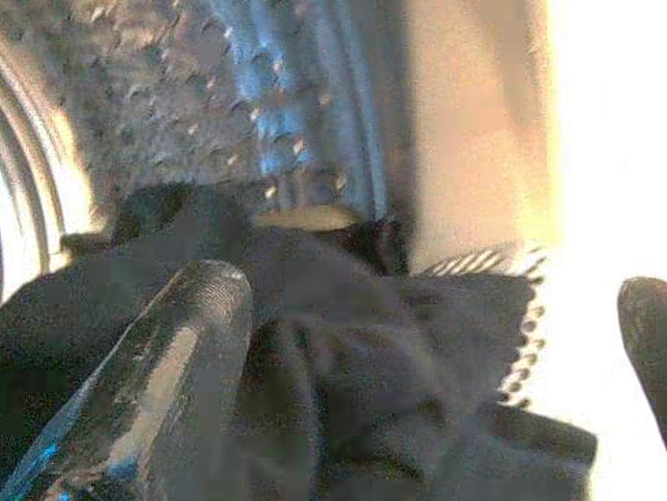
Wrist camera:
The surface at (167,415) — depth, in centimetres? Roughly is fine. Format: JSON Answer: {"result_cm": 7}
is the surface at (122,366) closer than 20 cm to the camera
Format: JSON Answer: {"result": true}
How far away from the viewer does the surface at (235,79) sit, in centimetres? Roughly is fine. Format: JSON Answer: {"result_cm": 44}
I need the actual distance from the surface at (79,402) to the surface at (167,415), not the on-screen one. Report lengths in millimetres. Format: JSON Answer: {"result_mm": 10}
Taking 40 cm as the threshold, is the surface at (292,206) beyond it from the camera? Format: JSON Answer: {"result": true}
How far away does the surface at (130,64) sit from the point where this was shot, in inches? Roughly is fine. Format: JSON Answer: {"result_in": 19}
